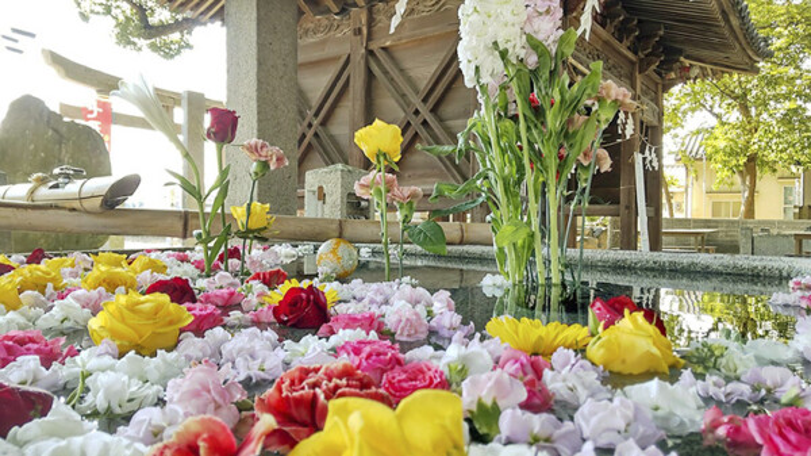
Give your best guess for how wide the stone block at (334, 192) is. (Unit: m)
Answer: Approximately 0.36 metres
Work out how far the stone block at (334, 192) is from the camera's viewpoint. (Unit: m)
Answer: Approximately 3.33 metres
